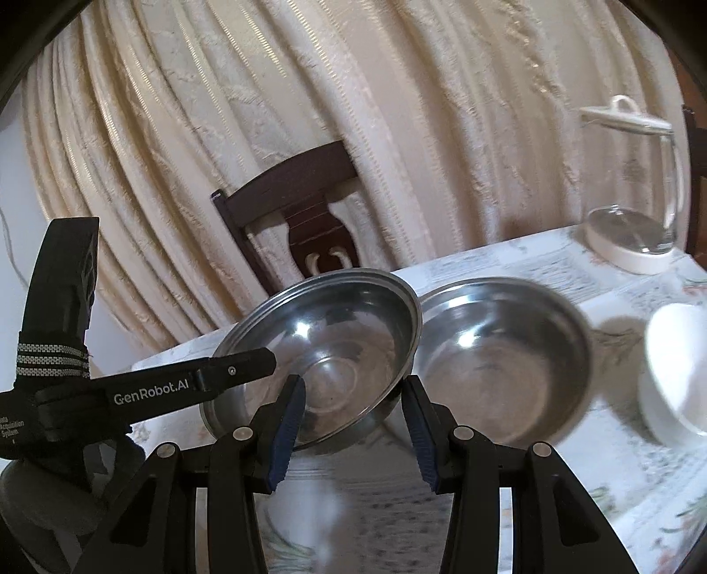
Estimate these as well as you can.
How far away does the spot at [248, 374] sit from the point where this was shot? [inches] Somewhere near 6 in.
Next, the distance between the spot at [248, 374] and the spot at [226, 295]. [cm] Around 63 cm.
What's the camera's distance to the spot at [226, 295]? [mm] Roughly 699 mm.
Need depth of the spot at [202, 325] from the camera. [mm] It's roughly 742 mm from the lens.
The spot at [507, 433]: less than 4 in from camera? nope
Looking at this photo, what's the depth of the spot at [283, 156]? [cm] Approximately 52 cm.
